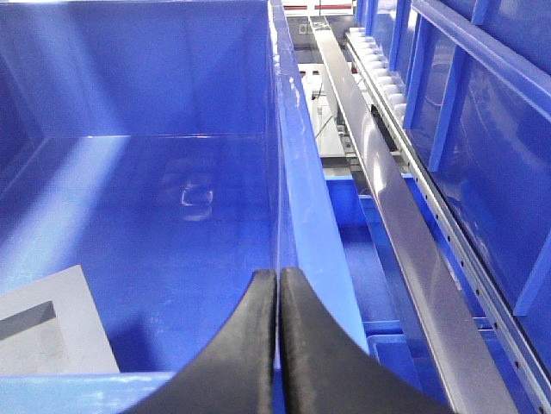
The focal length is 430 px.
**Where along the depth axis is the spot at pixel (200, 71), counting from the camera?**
approximately 50.6 centimeters

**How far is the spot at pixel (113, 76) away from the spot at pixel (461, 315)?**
approximately 44.2 centimeters

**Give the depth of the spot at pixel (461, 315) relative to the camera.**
approximately 29.0 centimeters

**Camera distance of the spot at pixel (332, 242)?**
approximately 17.6 centimeters

